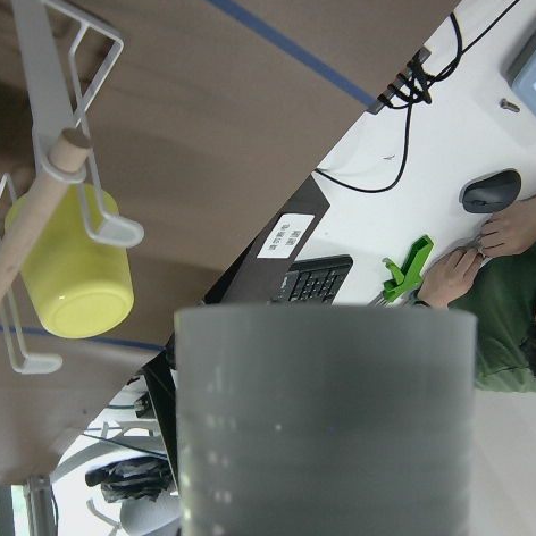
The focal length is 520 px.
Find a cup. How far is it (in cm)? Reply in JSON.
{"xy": [324, 417], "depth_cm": 8.1}
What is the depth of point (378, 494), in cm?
8.1
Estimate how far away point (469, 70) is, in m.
0.66
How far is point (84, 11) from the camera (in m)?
0.34
